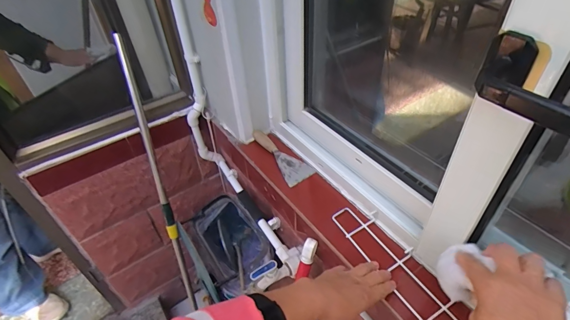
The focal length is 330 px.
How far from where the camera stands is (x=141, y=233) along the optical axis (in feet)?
3.625

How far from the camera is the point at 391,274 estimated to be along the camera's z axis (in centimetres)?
54.9

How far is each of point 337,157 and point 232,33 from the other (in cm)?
33.0

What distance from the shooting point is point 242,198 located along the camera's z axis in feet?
3.150

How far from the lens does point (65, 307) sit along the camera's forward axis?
51.17 inches

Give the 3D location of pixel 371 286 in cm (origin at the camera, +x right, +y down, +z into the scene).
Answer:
(12.6, 18.6, 48.9)

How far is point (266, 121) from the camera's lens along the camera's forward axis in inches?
33.05

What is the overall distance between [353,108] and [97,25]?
1271 mm

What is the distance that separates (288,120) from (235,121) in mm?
133

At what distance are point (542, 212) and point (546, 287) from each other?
23.30 inches

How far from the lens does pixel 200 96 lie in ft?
2.983

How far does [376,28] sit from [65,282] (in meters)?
1.636

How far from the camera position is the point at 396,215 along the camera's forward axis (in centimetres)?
60.3

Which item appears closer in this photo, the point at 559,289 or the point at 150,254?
the point at 559,289

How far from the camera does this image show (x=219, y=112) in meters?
0.926

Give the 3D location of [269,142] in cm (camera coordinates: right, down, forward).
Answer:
(-3.7, -4.2, 80.8)

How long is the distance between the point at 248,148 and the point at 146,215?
1.557 feet

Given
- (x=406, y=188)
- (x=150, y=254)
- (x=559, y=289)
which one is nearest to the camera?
(x=559, y=289)

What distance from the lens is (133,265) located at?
1175mm

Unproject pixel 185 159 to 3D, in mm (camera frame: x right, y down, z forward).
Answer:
(-312, -2, 1047)

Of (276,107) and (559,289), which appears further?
(276,107)

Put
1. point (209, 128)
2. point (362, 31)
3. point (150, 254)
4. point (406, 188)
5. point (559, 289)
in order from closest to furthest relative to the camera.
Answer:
point (559, 289) → point (406, 188) → point (209, 128) → point (150, 254) → point (362, 31)
